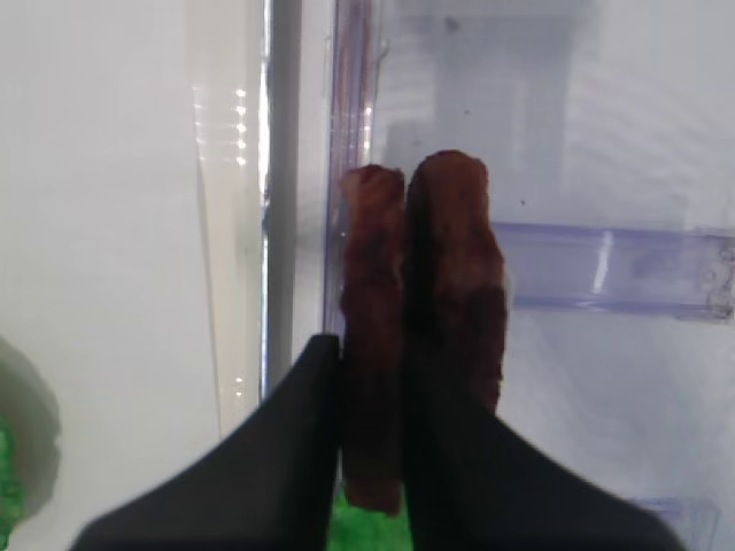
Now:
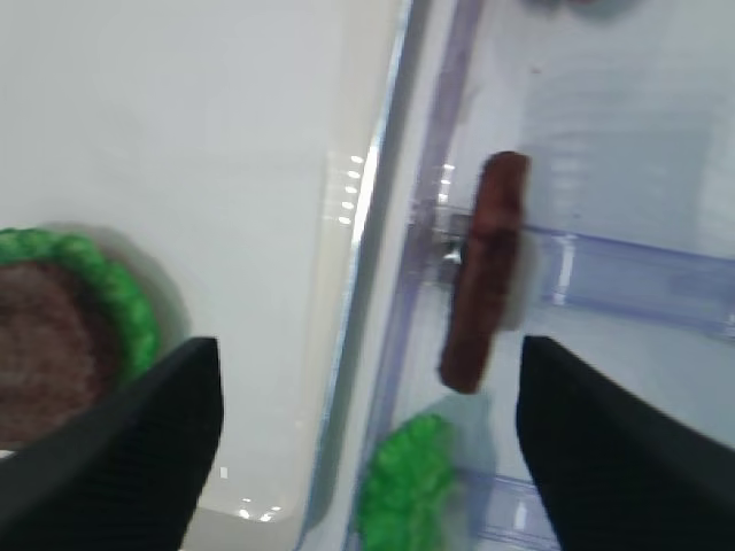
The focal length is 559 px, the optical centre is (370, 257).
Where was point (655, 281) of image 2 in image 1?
[614, 267]
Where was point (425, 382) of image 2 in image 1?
hidden
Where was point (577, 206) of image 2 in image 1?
[521, 190]
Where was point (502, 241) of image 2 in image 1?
[480, 308]
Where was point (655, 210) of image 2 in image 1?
[610, 185]
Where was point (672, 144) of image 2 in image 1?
[626, 103]
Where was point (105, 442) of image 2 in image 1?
on the gripper
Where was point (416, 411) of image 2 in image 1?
hidden
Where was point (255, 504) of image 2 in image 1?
out of view
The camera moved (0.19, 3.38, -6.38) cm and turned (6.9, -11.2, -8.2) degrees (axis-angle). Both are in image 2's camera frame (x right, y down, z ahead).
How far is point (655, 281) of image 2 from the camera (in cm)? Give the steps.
Same point in image 1: (614, 267)
Lens distortion: small
With the camera's turn undone = (614, 267) rotated by (-6.9, 11.2, 8.2) degrees = (753, 388)
Shift in y = 388 - 281 = 107 px
Pixels from centre = 388 - 257 = 131 px
Depth = (focal length * move down - pixels from centre * move ahead) / shift = (559 * 3.38 - 131 * (-6.38)) / 107 = (1889.42 - (-835.78)) / 107 = 2725.2 / 107 = 25.5 cm
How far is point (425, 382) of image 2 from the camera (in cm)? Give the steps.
Same point in image 1: hidden, so can't triangulate
Depth ~ 28.2 cm
